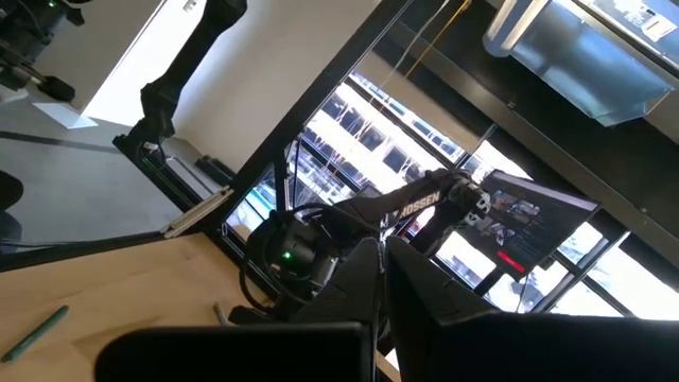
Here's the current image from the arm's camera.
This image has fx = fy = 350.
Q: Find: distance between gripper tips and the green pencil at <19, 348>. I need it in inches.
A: 14.7in
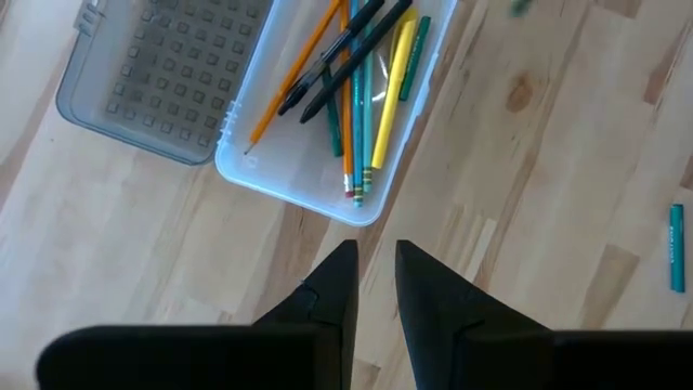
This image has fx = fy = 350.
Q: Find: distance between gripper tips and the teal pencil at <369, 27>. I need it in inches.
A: 9.9in
